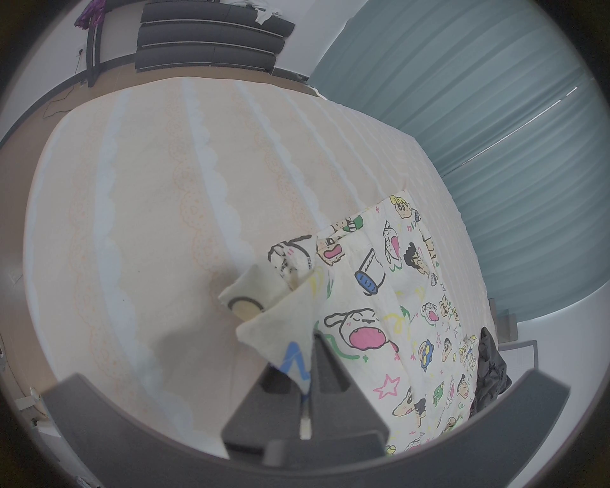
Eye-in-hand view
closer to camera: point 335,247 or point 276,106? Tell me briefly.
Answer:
Looks like point 335,247.
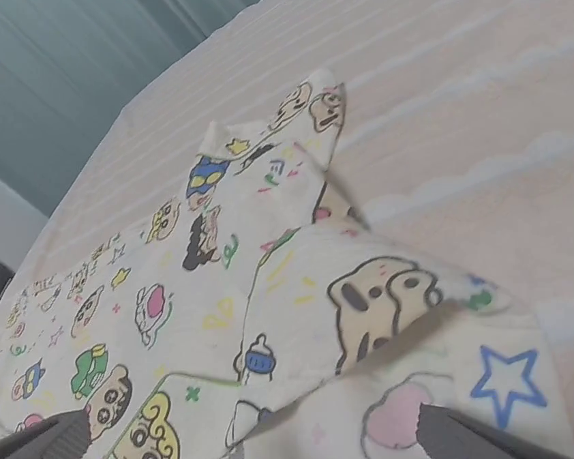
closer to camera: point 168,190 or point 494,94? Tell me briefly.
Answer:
Looks like point 494,94.
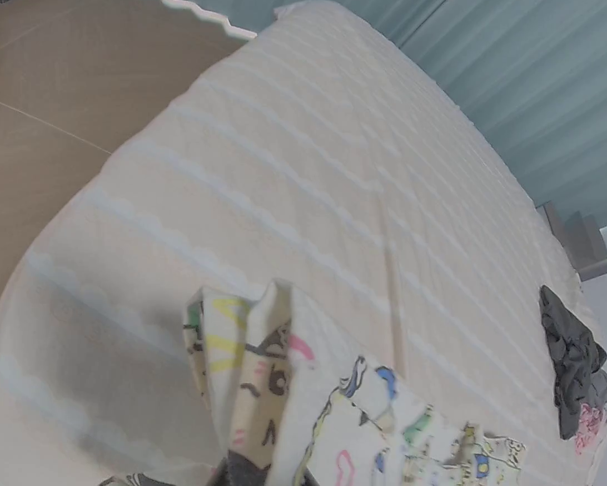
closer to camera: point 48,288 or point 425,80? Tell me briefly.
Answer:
Looks like point 48,288.
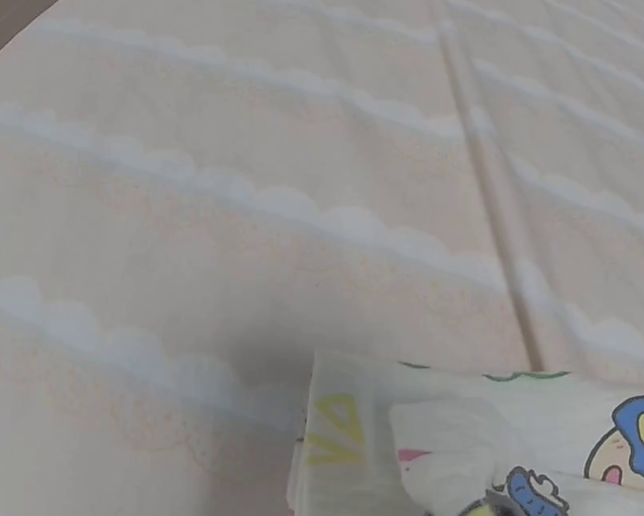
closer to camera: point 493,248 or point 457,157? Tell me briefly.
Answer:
Looks like point 493,248.
